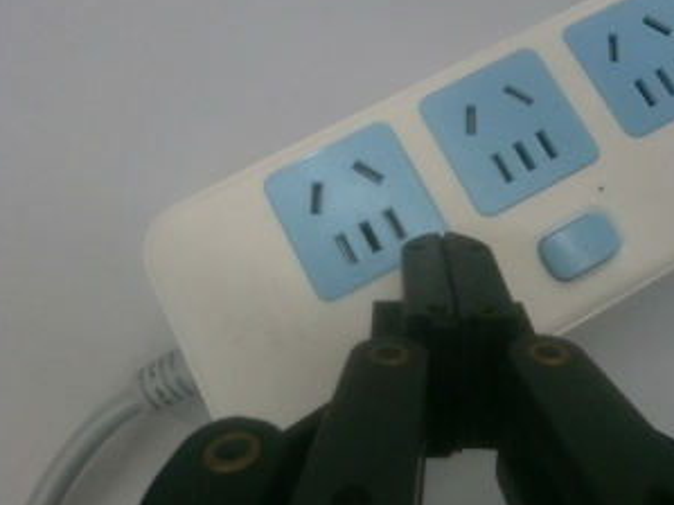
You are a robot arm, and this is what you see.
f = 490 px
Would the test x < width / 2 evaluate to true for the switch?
no
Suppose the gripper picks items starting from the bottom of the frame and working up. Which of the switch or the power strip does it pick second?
the power strip
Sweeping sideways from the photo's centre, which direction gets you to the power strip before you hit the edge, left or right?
right
